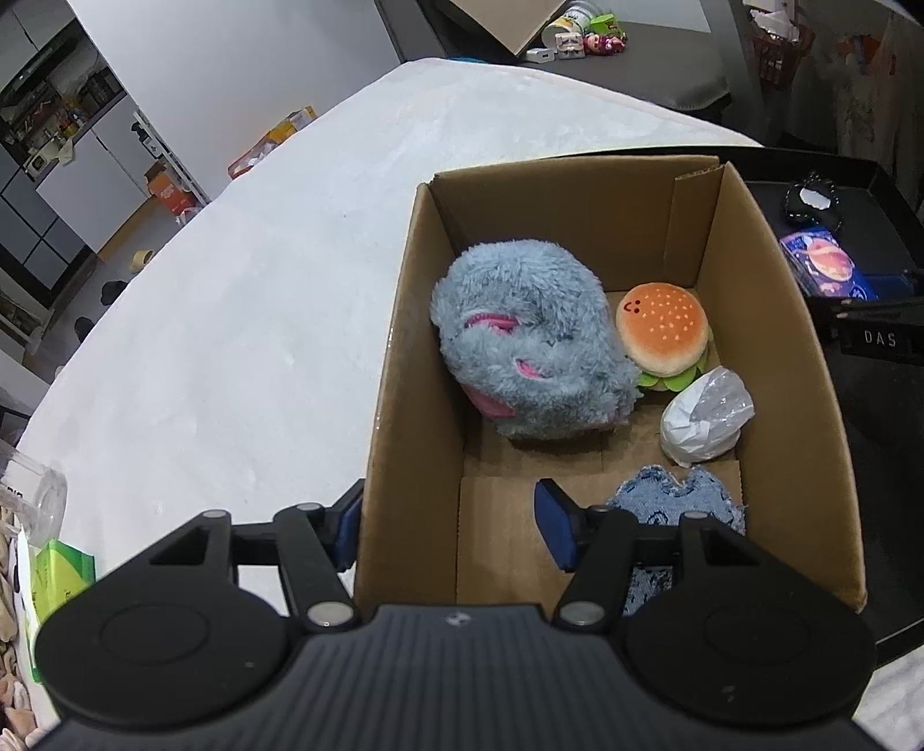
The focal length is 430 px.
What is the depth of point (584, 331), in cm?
16.4
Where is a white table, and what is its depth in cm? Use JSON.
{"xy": [231, 289], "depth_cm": 38.9}
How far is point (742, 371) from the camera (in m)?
0.169
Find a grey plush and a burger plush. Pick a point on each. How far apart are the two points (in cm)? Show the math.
Grey plush: at (532, 347), depth ≈ 16.8 cm
Burger plush: at (662, 330), depth ≈ 18.4 cm
Gap in the image plane ≈ 6.8 cm
Depth gap = 18.4 - 16.8 = 1.6 cm
Distance = √(gap in the image plane² + depth gap²) = √(6.8² + 1.6²) = 7.0 cm
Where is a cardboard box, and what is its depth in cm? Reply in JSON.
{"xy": [399, 376], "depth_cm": 15.1}
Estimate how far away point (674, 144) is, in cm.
30.0
